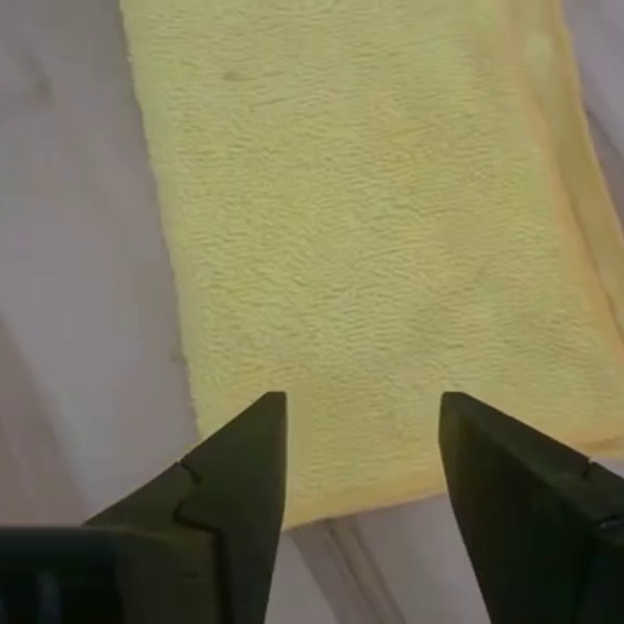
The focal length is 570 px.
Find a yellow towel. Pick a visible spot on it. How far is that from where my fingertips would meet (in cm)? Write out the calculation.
Where the fingertips would meet: at (366, 411), depth ≈ 10.9 cm
Yellow towel: at (403, 266), depth ≈ 19.1 cm
Forward = object depth - fingertip depth = 19.1 - 10.9 = 8.2 cm
Right of the fingertips ≈ 2.0 cm
Down from the fingertips ≈ -3.5 cm
Total distance = √(forward² + right² + down²) = √(8.2² + 2.0² + (-3.5)²) = 9.1 cm
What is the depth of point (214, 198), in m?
0.193
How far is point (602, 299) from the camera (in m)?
0.193
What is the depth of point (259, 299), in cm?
18.8
